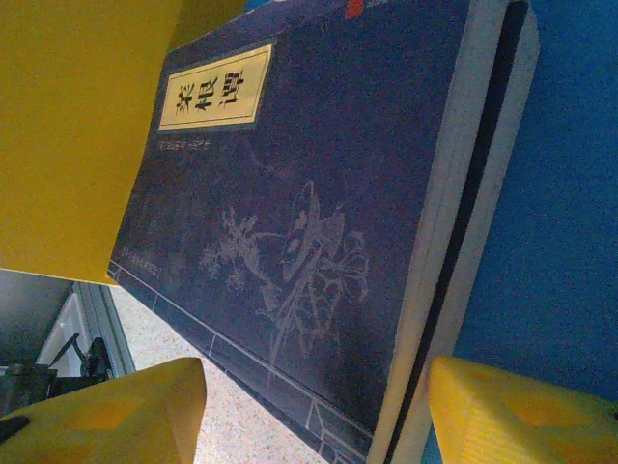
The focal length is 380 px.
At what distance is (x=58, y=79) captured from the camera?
181mm

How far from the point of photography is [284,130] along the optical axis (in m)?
0.122

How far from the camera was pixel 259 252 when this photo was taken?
0.120 metres

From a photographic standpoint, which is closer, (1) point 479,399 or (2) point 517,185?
(1) point 479,399

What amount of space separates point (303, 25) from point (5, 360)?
956 millimetres

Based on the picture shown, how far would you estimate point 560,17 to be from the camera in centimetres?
10.4

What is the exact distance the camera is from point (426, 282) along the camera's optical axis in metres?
0.084

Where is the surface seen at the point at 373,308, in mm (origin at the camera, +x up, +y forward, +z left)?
(-17, 88, -15)

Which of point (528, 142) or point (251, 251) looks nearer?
point (528, 142)

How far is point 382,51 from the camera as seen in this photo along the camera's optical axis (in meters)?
0.097

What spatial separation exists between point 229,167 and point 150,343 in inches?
17.35

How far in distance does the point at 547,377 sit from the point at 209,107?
15.1 cm

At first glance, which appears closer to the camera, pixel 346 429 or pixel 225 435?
pixel 346 429

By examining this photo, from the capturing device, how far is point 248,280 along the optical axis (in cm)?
12.2

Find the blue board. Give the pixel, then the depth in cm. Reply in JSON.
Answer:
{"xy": [559, 192], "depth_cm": 9.4}

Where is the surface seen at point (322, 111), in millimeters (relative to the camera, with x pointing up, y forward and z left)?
(36, 110, -3)

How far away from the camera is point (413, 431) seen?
9.6 cm

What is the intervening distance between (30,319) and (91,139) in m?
0.758
